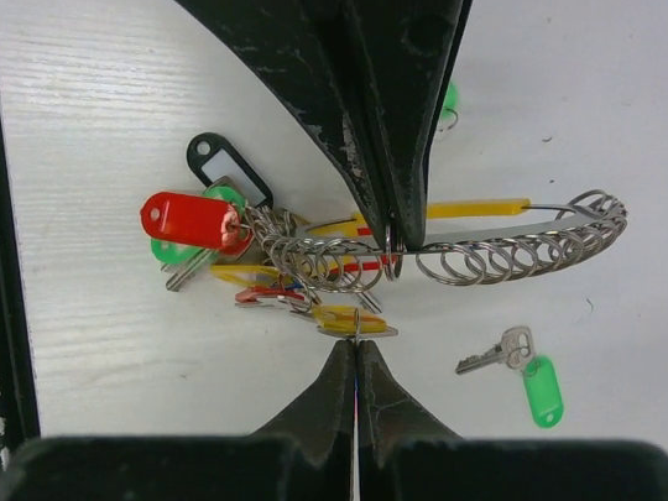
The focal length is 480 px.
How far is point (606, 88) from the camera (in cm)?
28.3
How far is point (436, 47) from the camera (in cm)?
8.3
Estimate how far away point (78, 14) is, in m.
0.203
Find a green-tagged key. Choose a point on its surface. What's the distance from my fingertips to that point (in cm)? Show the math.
Where the fingertips would meet: pixel (357, 349), depth ~ 14.9 cm
Green-tagged key: pixel (541, 382), depth ~ 29.4 cm
Forward = object depth - fingertip depth = 29.4 - 14.9 = 14.5 cm
Right of the fingertips ~ 11.0 cm
Down from the fingertips ~ 3.7 cm
Straight-line distance = sqrt(forward**2 + right**2 + down**2) = sqrt(14.5**2 + 11.0**2 + 3.7**2) = 18.6 cm
